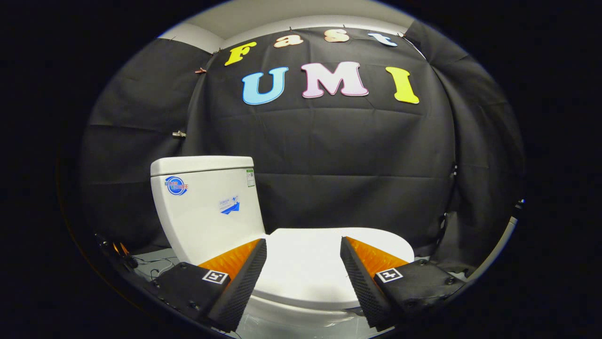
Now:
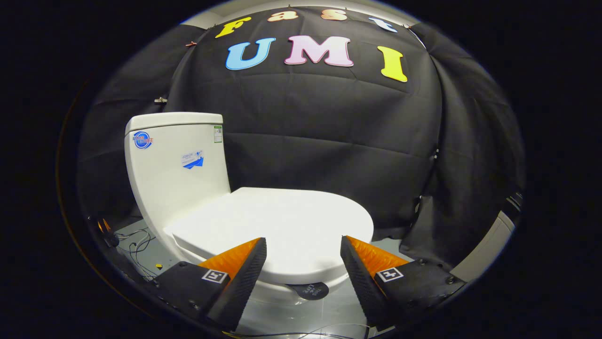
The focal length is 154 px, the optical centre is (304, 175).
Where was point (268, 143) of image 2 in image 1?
[297, 182]
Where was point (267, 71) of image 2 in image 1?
[287, 106]
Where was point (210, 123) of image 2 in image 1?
[242, 167]
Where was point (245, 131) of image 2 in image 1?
[273, 171]
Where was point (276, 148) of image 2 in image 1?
[306, 186]
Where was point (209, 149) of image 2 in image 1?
[244, 193]
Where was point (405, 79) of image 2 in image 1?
[417, 100]
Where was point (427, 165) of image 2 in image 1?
[449, 183]
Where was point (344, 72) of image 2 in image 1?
[361, 102]
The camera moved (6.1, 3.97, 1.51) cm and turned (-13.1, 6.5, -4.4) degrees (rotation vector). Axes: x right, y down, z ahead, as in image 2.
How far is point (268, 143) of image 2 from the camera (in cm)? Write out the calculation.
Same point in image 1: (297, 182)
Lens distortion: too large to triangulate
Estimated depth ≈ 74.2 cm
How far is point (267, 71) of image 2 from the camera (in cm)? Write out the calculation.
Same point in image 1: (287, 106)
Lens distortion: too large to triangulate
Estimated depth ≈ 61.9 cm
